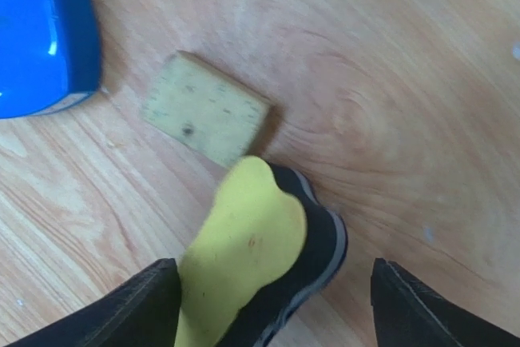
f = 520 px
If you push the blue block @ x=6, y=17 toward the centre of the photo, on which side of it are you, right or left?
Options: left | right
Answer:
left
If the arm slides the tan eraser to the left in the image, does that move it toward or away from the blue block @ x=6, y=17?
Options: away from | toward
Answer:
toward
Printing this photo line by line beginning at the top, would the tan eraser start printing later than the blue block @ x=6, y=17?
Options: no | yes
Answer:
yes
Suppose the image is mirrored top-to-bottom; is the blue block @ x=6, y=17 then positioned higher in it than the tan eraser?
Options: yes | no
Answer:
no
